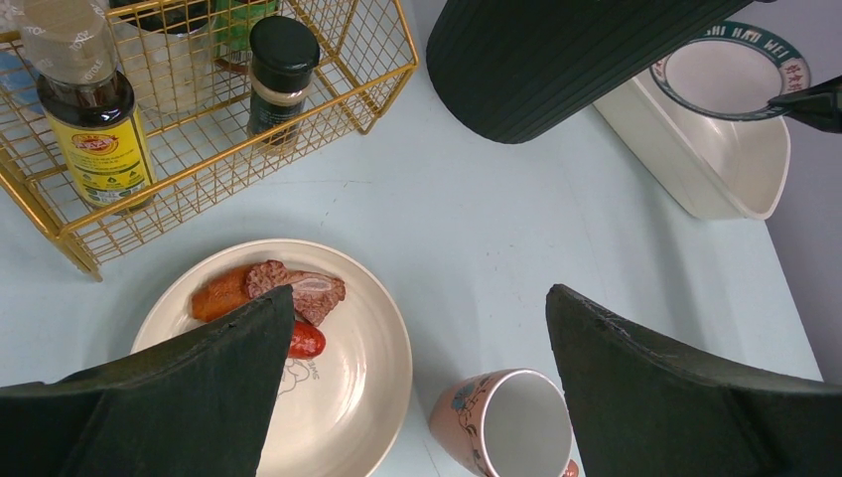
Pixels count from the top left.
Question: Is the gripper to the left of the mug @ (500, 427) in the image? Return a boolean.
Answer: True

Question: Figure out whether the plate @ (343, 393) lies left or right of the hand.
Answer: left

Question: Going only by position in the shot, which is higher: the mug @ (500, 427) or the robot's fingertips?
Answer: The robot's fingertips

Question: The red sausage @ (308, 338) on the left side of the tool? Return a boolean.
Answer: True

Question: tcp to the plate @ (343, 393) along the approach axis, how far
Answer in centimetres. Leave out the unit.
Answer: 4.6

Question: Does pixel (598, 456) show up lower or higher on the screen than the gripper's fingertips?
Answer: Lower

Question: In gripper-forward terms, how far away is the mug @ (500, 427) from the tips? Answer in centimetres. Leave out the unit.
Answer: 2.8

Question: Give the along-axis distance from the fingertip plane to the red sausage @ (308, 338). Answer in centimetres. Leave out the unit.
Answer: 6.9

